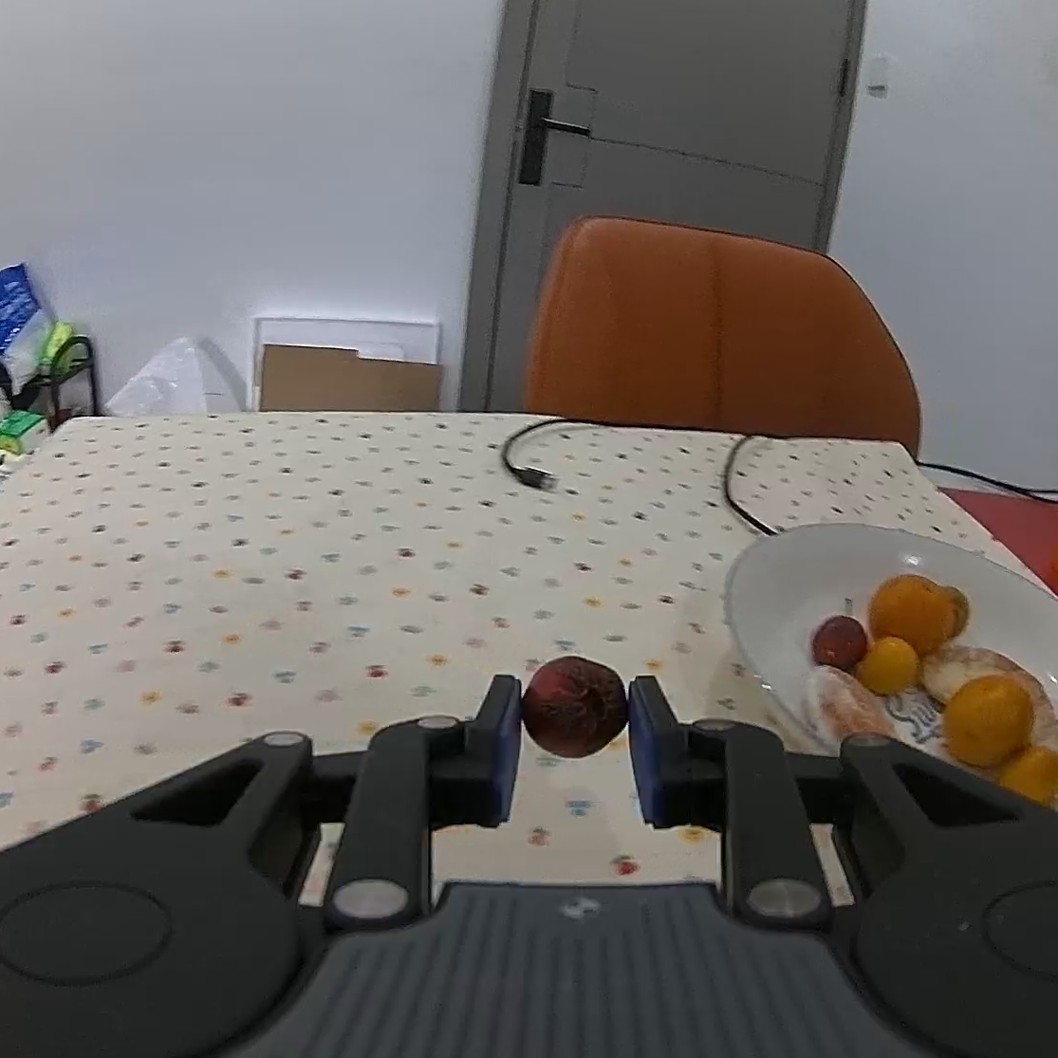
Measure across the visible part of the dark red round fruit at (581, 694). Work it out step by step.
Real span ≈ 2.2 cm
Endpoints: (554, 754), (596, 662)
Apparent span = √((596 − 554)² + (754 − 662)²) = 101 px
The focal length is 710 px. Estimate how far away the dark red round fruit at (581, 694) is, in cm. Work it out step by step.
Distance = focal length × real span ÷ apparent span = 710 × 2.2 ÷ 101 = 15.5 cm
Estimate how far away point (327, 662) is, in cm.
27.0
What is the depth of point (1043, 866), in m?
0.056
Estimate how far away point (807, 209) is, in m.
1.607
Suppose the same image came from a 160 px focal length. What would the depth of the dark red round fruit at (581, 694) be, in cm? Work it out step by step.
Distance = focal length × real span ÷ apparent span = 160 × 2.2 ÷ 101 = 3.5 cm
